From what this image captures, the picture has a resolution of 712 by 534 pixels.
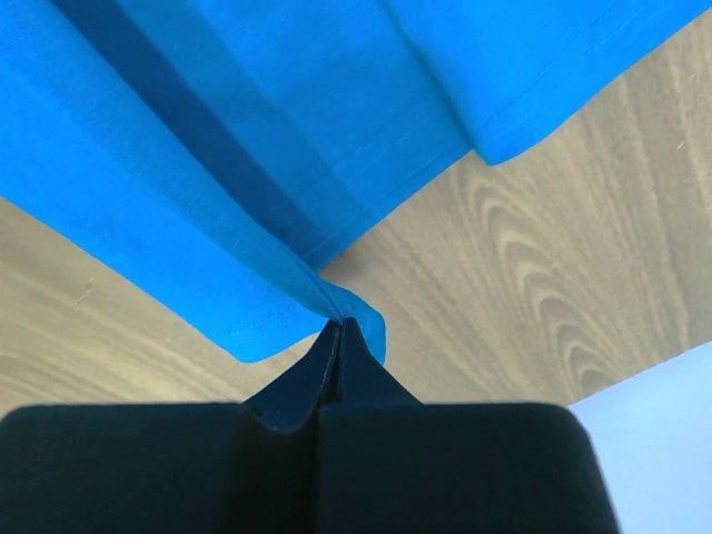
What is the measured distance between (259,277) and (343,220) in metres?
0.04

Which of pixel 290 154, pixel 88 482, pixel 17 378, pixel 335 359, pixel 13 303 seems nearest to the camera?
pixel 88 482

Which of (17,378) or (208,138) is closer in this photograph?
(208,138)

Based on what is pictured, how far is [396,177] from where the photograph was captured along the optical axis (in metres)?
0.17

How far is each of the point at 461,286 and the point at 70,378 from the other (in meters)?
0.19

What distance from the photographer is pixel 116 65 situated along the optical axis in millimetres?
130

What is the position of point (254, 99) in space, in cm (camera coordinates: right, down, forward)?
(-3.4, -5.5, 14.2)

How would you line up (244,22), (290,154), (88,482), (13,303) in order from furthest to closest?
(13,303), (290,154), (244,22), (88,482)

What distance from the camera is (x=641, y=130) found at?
169mm

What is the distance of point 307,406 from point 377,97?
0.354 ft

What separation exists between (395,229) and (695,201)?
0.14 metres

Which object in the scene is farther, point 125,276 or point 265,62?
point 125,276

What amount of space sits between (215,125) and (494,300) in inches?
5.87

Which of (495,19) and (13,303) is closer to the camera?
(495,19)

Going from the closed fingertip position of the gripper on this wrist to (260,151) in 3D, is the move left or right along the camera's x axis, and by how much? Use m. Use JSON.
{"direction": "left", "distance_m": 0.029}

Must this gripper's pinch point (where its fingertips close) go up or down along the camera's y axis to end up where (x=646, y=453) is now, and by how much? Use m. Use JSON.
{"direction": "down", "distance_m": 0.092}

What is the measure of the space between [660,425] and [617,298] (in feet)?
0.33

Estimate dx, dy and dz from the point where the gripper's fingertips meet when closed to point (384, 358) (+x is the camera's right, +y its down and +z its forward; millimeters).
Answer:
(19, 27, 79)

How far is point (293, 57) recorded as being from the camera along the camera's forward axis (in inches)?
5.35

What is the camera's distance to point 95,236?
0.500ft

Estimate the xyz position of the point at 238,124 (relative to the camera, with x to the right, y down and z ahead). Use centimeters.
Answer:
(-4.0, -4.9, 14.6)

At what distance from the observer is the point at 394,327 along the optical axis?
0.22m

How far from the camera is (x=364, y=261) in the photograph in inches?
7.51

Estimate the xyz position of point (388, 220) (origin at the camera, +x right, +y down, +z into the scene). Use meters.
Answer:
(0.012, -0.020, 0.179)

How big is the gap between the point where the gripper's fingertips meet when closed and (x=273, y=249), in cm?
3.8

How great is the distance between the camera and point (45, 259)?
0.552 ft

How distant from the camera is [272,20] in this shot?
5.09 inches
